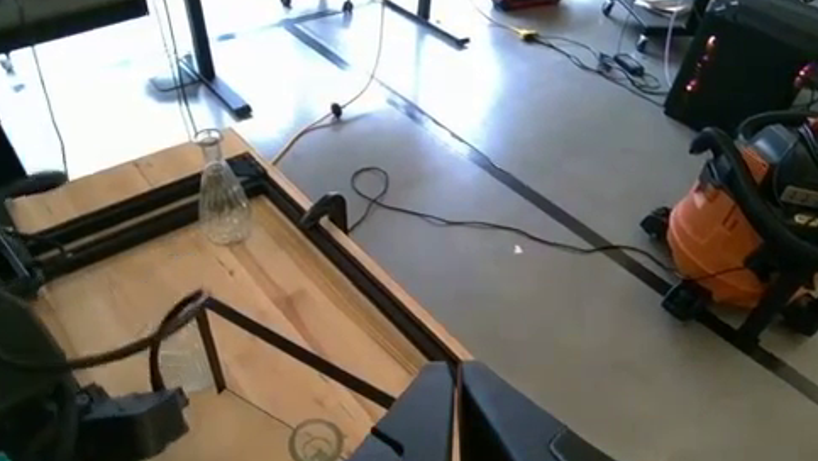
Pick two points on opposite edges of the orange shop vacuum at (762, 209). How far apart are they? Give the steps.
Real size ≈ 70.4 cm
Opposite edges: (740, 127), (795, 329)
Size in pixels = √((795 − 740)² + (329 − 127)²) = 209 px
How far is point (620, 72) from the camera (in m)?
3.115
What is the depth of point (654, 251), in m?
2.076
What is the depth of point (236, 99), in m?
2.637
